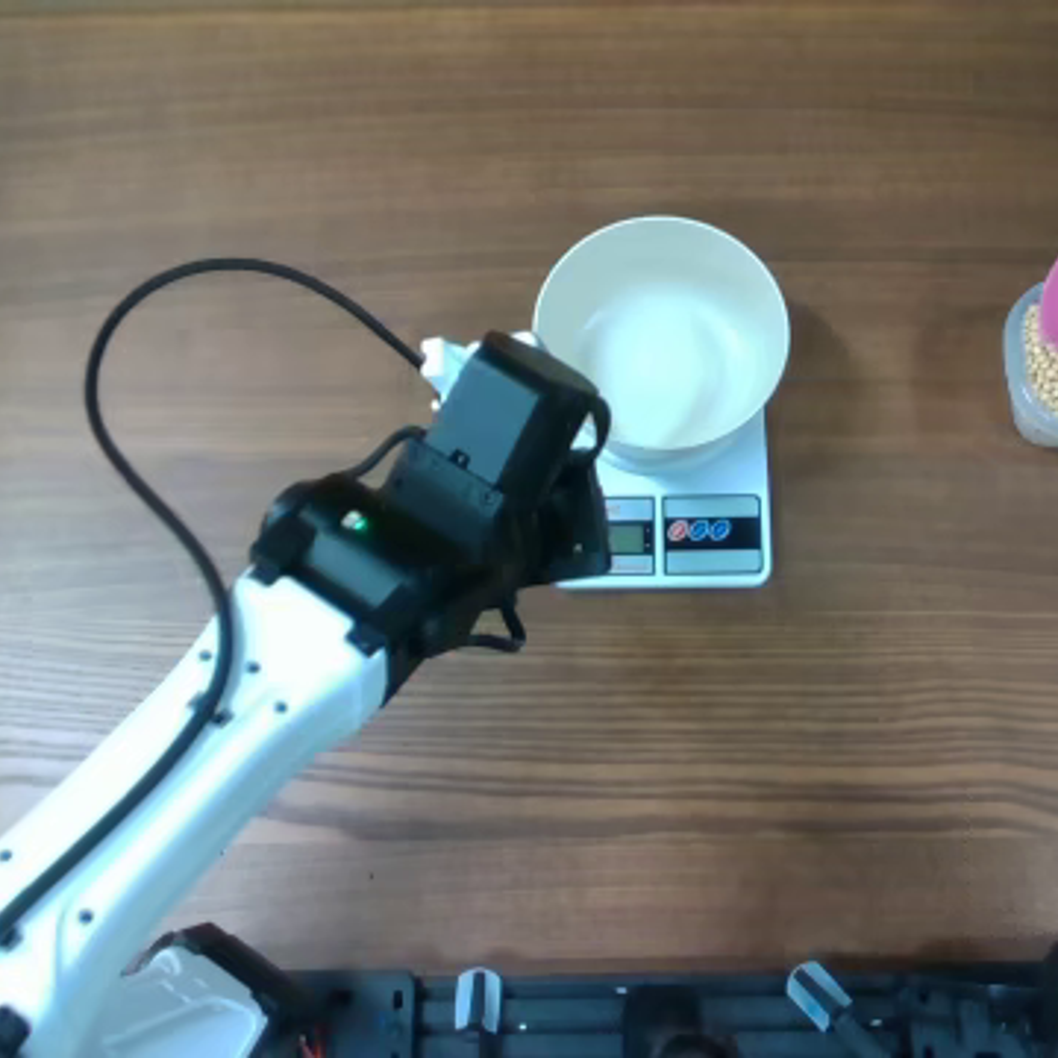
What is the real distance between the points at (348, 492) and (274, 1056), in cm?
33.6
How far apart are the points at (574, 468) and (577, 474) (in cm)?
0.3
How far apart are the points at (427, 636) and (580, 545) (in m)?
0.173
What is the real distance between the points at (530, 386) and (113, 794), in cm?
22.2
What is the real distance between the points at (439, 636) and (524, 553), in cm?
11.6
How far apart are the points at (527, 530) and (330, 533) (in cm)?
13.9
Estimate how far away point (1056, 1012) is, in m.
0.713
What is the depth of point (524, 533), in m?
0.630
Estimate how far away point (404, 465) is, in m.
0.565
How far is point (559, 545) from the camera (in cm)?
68.1
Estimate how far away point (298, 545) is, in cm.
50.9
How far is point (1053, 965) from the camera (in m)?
0.718
